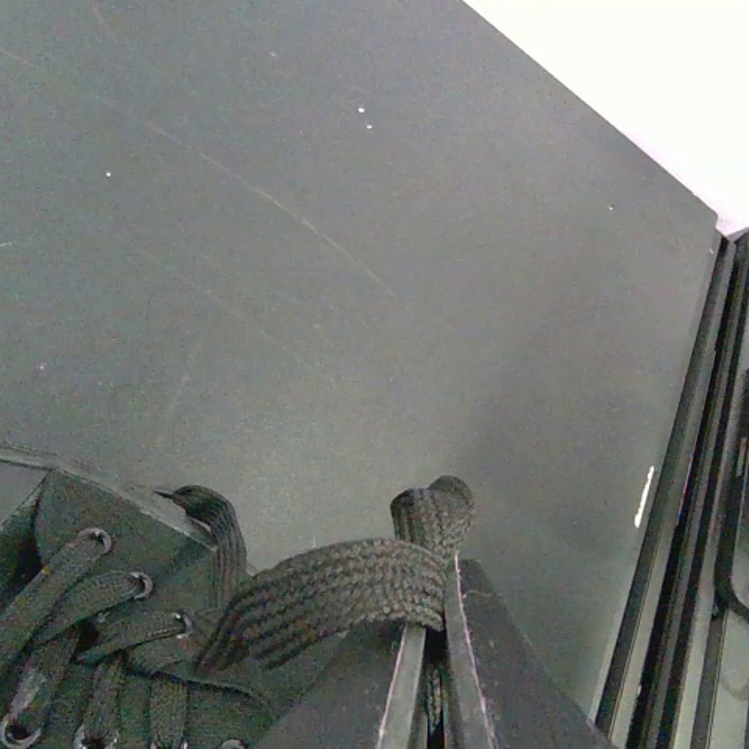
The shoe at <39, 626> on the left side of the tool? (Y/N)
Y
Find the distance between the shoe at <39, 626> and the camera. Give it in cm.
14.5
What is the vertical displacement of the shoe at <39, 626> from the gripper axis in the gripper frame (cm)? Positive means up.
-4.5
